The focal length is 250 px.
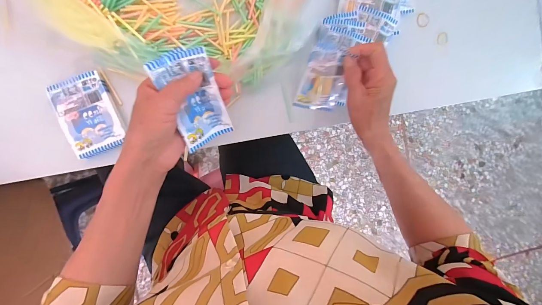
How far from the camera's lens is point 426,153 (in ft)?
4.191

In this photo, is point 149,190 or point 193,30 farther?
point 193,30

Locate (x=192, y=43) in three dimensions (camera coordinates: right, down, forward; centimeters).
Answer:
(-11.2, -15.6, 35.8)

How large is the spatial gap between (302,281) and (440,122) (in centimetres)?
137.6

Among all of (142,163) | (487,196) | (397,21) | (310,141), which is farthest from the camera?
(487,196)

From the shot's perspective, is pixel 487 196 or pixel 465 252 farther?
pixel 487 196

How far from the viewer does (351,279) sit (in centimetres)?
21.6

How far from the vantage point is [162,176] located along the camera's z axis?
279mm

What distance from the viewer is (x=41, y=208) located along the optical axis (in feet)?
1.615

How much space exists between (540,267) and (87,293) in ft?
8.392

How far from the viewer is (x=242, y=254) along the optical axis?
25.6cm

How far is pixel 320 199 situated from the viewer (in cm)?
49.7

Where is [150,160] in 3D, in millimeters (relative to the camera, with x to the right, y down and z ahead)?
(-122, 8, 255)

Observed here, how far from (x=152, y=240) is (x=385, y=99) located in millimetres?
498

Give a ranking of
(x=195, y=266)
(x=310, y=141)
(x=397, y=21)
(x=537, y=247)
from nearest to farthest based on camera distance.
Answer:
(x=195, y=266) < (x=397, y=21) < (x=310, y=141) < (x=537, y=247)

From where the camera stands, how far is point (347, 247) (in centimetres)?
24.7

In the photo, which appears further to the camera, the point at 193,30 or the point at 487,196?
the point at 487,196

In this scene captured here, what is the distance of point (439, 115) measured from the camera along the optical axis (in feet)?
4.174

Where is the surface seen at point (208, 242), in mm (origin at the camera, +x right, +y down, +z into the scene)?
(-71, 102, 287)

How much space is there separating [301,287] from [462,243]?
0.247 meters

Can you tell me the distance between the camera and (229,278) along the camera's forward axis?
0.739 feet

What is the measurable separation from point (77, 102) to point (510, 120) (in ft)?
6.346

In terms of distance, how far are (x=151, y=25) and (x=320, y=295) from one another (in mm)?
370
